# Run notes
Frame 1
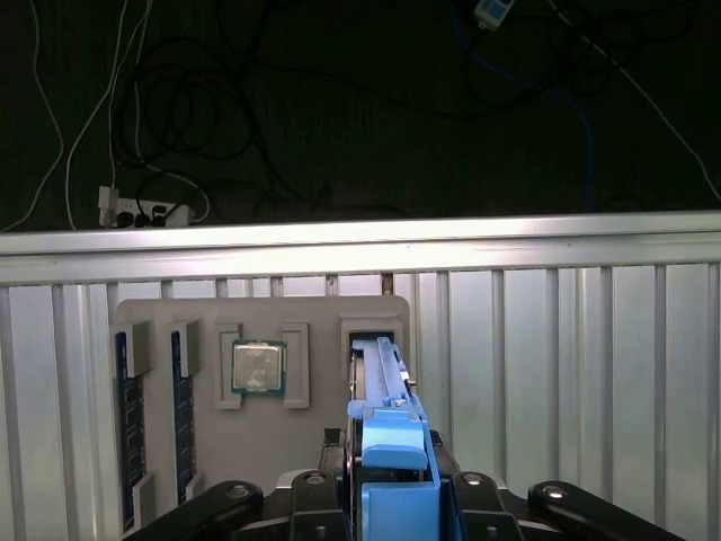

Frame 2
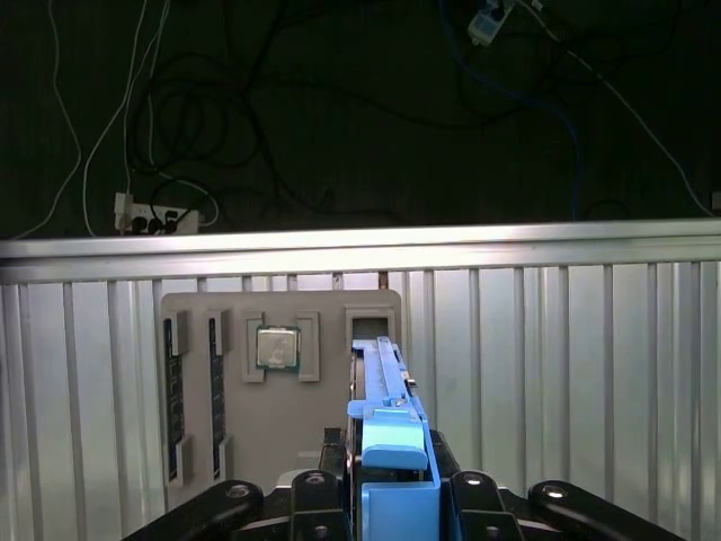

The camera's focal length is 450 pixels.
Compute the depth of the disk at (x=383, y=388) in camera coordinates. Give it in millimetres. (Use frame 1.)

Roughly 175 mm.

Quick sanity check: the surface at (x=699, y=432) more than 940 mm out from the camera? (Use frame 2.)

No.

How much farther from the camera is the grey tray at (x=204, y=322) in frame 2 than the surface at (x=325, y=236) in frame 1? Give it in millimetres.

58 mm.

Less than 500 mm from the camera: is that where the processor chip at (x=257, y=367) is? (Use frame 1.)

Yes.

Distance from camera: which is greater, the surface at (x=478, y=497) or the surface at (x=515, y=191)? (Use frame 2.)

The surface at (x=515, y=191).

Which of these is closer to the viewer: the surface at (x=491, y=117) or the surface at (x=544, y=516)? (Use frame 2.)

The surface at (x=544, y=516).

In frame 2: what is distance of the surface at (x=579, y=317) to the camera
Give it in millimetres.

Roughly 395 mm.

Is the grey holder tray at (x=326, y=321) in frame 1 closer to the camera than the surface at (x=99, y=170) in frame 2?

Yes.

